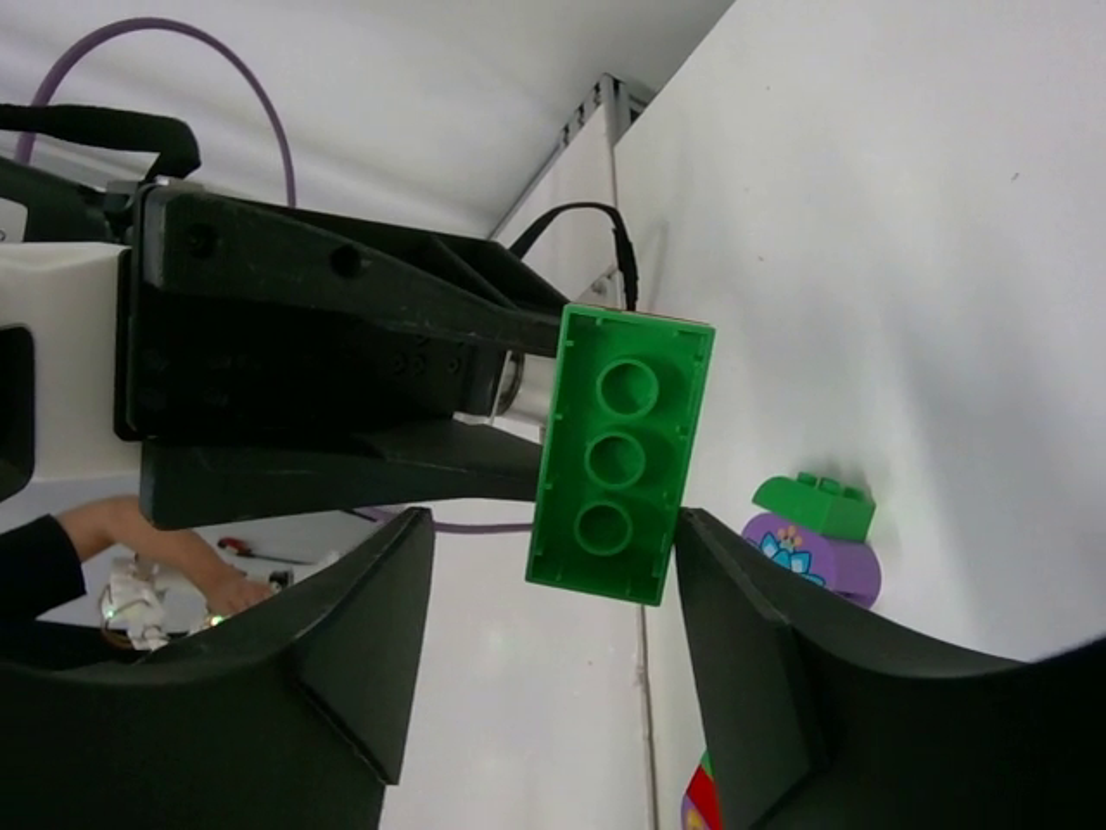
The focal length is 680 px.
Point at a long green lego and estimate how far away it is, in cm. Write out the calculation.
Position in the image: (631, 370)
Opposite edges: (590, 591), (640, 316)
Span in the image = √((640 − 590)² + (591 − 316)²) = 280 px
Actual span ≈ 6.1 cm
Depth = focal length × actual span / span in the image = 680 × 6.1 / 280 = 14.8 cm
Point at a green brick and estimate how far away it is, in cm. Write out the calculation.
Position in the image: (826, 509)
Opposite edges: (763, 484), (869, 522)
Span in the image = √((869 − 763)² + (522 − 484)²) = 113 px
Actual span ≈ 5.2 cm
Depth = focal length × actual span / span in the image = 680 × 5.2 / 113 = 31.3 cm
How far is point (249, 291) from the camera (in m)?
0.16
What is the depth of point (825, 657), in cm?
6.8
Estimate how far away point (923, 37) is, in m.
0.35
